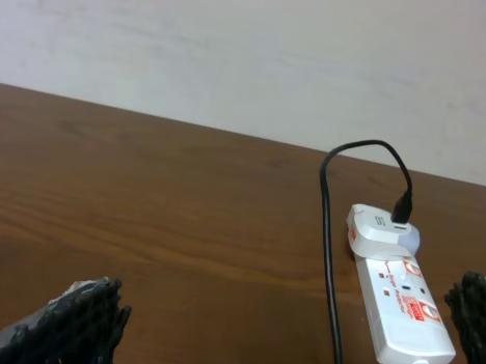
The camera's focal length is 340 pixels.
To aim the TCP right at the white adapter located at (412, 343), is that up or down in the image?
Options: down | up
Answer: down
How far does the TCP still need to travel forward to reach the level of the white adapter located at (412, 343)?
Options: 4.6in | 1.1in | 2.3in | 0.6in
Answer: 4.6in
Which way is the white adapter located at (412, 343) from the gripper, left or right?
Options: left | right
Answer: right
